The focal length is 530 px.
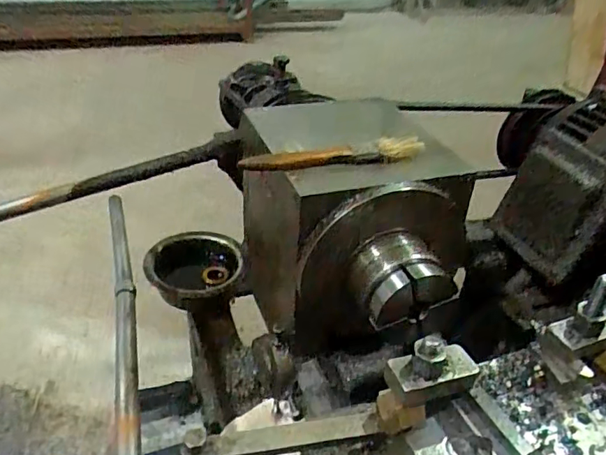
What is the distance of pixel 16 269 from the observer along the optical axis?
1883 millimetres

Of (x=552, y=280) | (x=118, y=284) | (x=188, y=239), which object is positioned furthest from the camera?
(x=188, y=239)

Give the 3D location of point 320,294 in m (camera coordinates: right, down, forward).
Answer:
(0.014, 0.056, 0.447)

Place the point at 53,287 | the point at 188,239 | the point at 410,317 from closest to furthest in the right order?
the point at 410,317 → the point at 188,239 → the point at 53,287

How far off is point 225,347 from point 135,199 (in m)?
0.713

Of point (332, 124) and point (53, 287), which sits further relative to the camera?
point (53, 287)

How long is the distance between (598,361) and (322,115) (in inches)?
13.25

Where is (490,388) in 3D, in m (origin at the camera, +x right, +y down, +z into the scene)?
(0.129, 0.111, 0.369)

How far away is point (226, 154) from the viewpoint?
0.612m

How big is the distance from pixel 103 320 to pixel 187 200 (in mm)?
684

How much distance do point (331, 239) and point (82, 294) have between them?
168.9 centimetres

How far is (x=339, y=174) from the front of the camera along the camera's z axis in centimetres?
43.9

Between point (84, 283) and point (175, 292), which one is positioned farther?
point (84, 283)

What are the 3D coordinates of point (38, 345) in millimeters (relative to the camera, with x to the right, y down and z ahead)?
(-869, 386, 1753)

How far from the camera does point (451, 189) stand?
16.87 inches

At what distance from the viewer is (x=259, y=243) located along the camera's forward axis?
2.041 feet

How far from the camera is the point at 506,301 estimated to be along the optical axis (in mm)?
627

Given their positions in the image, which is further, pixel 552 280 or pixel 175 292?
pixel 175 292

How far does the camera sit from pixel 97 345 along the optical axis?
5.593 ft

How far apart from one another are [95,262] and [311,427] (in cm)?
168.4

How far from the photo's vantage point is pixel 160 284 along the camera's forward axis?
2.174 feet

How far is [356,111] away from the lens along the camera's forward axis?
57.0 centimetres

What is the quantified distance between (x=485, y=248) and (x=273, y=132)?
308 mm
